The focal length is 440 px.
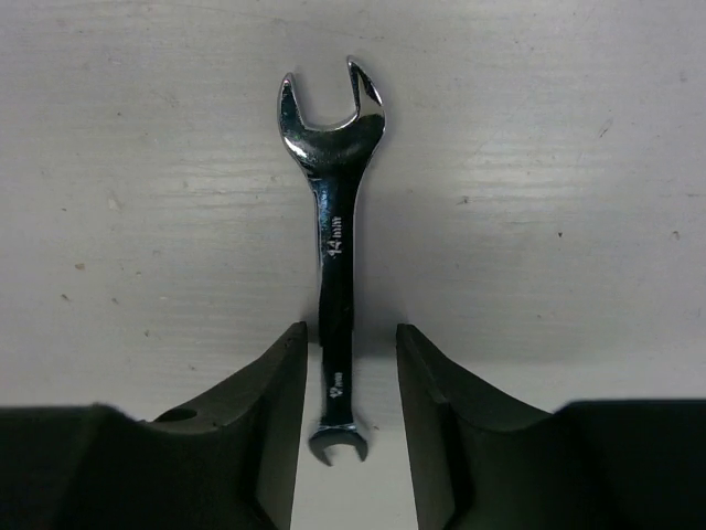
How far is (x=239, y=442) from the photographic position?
63mm

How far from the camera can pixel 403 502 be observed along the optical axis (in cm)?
19.0

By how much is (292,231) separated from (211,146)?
0.033 m

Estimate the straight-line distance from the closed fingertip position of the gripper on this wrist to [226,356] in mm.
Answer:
46

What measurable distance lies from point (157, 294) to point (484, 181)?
0.111 m

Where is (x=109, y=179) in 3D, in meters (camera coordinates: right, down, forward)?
(-0.073, -0.026, 0.127)

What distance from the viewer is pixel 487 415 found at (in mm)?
72

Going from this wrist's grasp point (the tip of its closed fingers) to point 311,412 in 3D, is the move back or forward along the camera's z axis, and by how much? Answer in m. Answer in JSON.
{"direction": "forward", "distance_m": 0.018}

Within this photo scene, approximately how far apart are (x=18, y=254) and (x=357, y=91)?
0.400 ft

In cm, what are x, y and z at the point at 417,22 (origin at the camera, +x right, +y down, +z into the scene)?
(1.4, -6.0, 10.5)

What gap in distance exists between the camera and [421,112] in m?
0.115

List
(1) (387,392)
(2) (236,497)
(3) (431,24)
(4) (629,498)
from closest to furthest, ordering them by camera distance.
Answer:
(4) (629,498)
(2) (236,497)
(3) (431,24)
(1) (387,392)

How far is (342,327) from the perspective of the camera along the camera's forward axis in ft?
0.472

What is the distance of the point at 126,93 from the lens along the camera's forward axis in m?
0.116

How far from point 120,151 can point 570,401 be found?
171 mm

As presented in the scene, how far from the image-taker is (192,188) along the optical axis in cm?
12.7

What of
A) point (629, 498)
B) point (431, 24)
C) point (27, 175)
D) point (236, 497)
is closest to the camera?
point (629, 498)

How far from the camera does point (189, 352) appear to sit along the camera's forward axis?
15.5 centimetres

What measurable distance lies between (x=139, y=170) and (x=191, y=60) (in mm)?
36

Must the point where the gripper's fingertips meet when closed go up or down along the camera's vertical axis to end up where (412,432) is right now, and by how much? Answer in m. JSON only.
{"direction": "down", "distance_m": 0.021}

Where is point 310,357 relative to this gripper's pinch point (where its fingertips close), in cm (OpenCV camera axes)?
(-1.5, 0.8, 0.6)

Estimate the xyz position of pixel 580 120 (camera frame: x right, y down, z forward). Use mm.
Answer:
(59, -39, 114)

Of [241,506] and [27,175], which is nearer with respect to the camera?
[241,506]

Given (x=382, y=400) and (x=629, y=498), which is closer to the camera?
(x=629, y=498)

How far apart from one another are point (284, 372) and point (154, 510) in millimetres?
58

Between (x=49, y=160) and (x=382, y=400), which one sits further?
(x=382, y=400)

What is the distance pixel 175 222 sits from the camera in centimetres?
13.3
